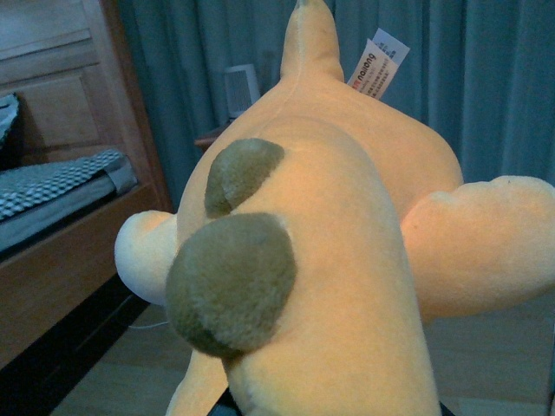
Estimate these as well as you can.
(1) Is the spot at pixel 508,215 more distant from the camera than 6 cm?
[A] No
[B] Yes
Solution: B
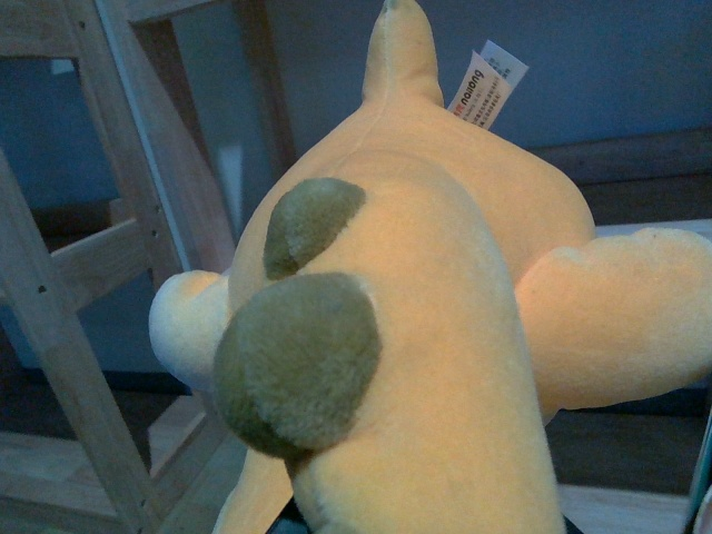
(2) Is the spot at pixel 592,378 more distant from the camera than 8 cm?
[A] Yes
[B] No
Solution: A
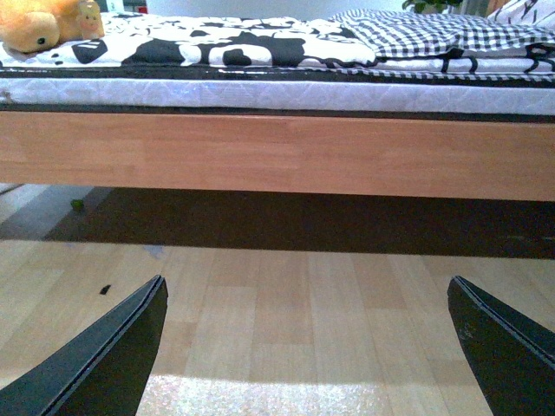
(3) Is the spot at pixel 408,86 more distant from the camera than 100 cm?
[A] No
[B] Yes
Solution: A
